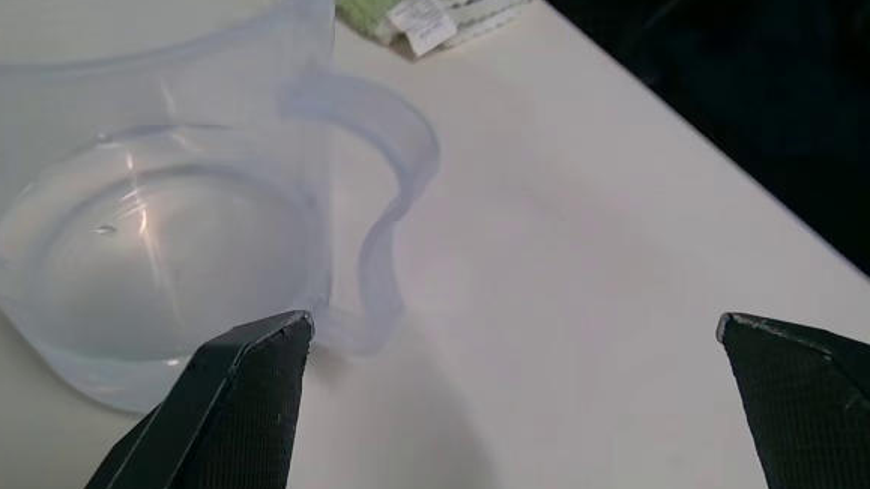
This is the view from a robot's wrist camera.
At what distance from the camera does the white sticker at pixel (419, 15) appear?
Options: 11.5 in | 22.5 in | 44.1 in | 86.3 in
11.5 in
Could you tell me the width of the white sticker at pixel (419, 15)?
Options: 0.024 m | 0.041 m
0.024 m
